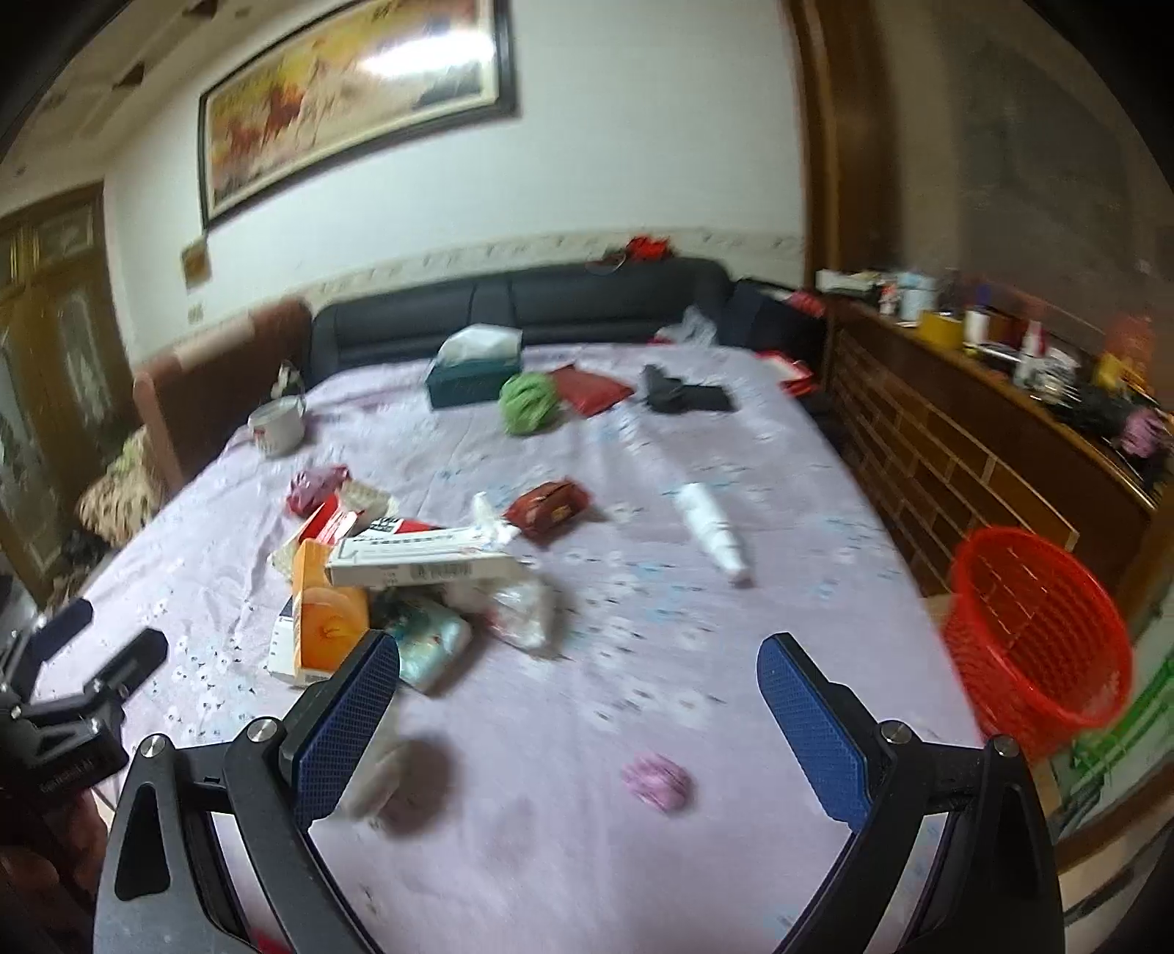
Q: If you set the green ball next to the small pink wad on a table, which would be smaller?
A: the small pink wad
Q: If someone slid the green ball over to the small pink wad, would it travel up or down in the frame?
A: down
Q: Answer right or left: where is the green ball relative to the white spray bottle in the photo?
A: left
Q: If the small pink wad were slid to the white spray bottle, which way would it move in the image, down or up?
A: up
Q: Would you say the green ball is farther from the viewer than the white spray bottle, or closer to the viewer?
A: farther
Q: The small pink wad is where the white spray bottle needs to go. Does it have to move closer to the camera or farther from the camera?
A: closer
